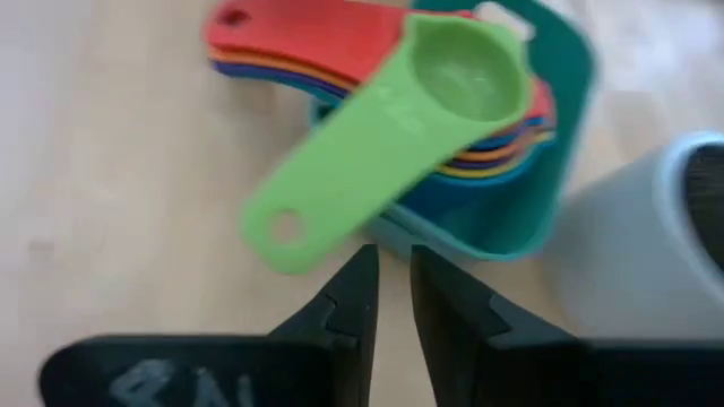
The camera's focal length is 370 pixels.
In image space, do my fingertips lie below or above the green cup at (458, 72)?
The fingertips appear below the green cup at (458, 72) in the image.
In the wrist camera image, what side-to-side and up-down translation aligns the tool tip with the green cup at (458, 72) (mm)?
Translate 26 mm right and 54 mm up.
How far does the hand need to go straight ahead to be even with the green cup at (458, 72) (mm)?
48 mm from the fingertips.
